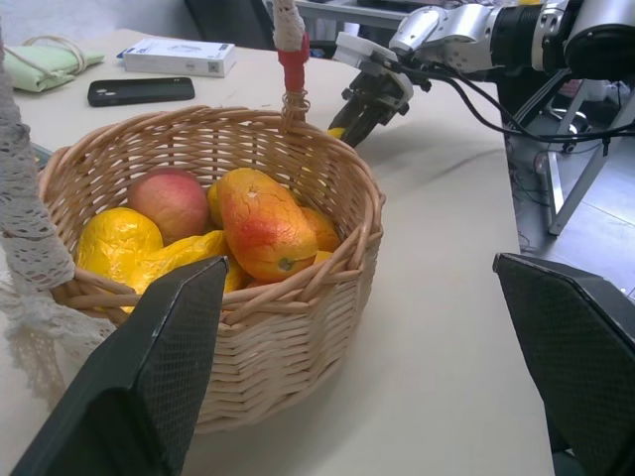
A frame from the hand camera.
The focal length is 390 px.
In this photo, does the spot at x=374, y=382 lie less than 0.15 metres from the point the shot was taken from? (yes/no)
no

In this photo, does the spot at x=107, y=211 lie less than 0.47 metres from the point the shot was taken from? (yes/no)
yes

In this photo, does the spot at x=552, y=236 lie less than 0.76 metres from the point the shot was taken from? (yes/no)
no

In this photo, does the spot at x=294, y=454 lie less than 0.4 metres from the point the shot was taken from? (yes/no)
yes

